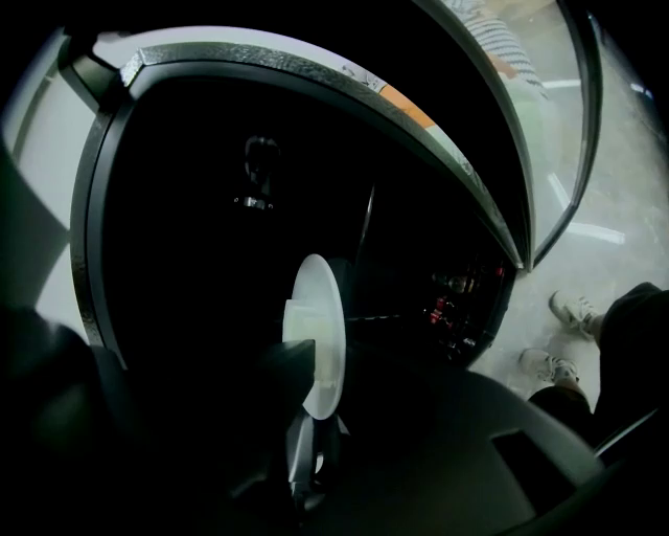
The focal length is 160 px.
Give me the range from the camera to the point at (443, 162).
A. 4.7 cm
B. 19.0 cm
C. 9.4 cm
C. 9.4 cm
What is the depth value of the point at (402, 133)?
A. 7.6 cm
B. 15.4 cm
A. 7.6 cm
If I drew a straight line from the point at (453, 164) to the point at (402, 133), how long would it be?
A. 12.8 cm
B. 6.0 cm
B. 6.0 cm
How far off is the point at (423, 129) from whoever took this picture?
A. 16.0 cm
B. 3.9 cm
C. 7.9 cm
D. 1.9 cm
C. 7.9 cm
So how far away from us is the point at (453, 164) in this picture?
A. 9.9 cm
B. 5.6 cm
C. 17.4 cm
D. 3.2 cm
A. 9.9 cm
